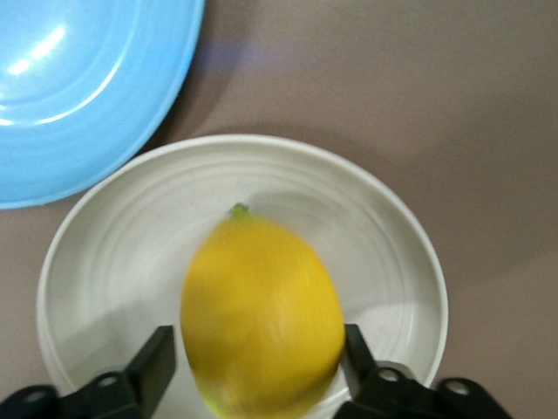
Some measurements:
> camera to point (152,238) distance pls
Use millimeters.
182 millimetres
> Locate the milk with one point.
not found
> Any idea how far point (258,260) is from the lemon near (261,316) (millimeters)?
21 millimetres
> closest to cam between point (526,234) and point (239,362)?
point (239,362)
